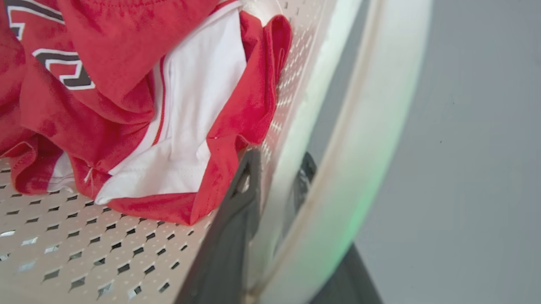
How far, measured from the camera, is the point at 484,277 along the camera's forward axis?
34.1 cm

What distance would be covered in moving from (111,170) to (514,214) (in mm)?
445

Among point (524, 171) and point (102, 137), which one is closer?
point (102, 137)

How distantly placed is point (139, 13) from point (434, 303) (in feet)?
1.405

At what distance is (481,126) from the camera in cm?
31.4

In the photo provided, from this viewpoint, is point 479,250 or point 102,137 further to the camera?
point 479,250

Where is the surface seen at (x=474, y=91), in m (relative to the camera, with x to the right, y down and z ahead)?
(0.230, -0.069, 0.304)

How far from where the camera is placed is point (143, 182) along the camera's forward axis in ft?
0.649

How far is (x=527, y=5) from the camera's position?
1.024 feet

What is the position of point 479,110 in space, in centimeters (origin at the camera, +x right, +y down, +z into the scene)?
(23.9, -4.8, 30.9)

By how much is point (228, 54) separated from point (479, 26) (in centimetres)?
29.3

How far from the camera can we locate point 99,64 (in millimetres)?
171

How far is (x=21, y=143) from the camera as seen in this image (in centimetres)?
19.3

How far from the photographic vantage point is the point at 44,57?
17.0 centimetres

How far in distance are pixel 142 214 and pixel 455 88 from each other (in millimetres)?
337

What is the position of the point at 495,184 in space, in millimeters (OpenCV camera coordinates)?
(275, 40, 332)

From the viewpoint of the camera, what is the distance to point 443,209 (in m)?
0.330

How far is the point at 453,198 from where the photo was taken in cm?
33.0

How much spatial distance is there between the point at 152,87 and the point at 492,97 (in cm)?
35.5

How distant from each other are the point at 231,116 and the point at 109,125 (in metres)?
0.090

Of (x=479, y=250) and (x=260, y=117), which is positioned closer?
(x=260, y=117)
